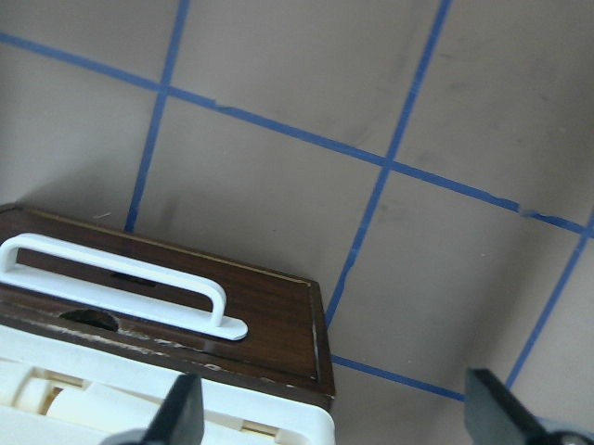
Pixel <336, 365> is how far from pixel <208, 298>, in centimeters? Just about 22.2 cm.
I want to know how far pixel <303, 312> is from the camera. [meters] I'd say 0.407 m.
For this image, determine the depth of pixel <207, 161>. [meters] Depth: 0.460 m.
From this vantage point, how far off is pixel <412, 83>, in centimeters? Around 44.2 cm.
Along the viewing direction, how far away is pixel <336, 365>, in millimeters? Estimated at 519 mm.
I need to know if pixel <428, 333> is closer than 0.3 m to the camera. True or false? false
